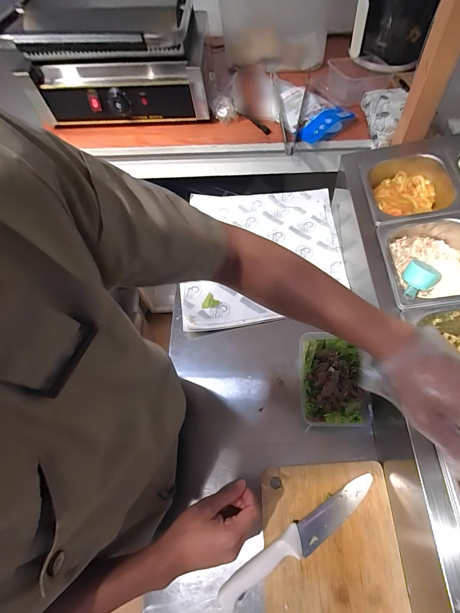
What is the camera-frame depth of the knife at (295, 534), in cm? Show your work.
Opposite edges: (219, 609), (372, 477)
Physical size parallel to the image plane ≈ 29.7 cm
Apparent size = √((372 - 219)² + (609 - 477)²) = 202 px
Focal length ≈ 300 px
Distance from the camera = focal length × physical size / apparent size = 300 × 29.7 / 202 = 44.1 cm
